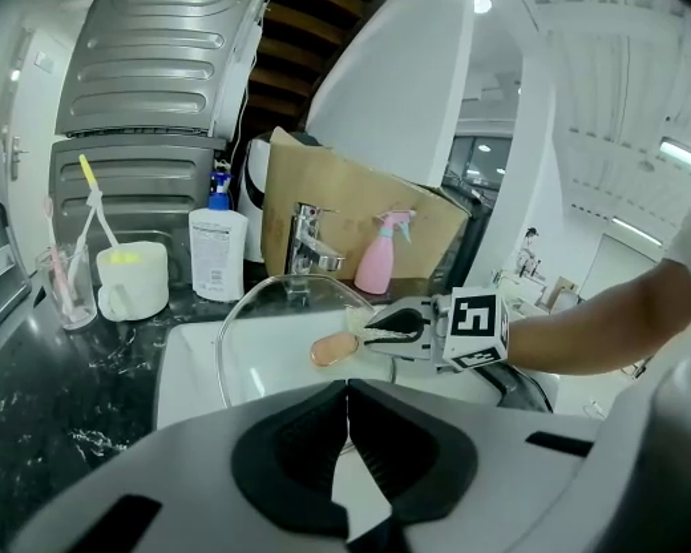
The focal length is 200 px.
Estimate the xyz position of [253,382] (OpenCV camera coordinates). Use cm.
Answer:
(-13.0, 14.8, 24.6)

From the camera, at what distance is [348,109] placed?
4.238 feet

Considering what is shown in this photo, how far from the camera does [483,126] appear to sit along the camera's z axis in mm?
3730

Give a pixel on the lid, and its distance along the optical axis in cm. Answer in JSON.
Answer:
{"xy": [263, 335], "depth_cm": 30.5}

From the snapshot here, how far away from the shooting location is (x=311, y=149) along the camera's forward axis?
0.394m

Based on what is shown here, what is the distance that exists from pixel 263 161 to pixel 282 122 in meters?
1.251

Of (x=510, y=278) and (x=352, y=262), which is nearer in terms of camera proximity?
(x=352, y=262)

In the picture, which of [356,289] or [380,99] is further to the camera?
[380,99]

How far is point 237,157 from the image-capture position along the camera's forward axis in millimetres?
1268

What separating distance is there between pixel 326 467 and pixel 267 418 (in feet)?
0.168

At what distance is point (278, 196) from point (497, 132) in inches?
226.41

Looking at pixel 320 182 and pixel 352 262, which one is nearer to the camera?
pixel 320 182

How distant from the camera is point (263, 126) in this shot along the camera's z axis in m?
1.780

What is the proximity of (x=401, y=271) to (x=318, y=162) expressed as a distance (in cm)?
40.4

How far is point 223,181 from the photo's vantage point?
0.837ft

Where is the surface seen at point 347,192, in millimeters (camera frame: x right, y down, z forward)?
(4, -175, 399)

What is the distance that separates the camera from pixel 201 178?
0.443 meters

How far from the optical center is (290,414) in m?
0.065
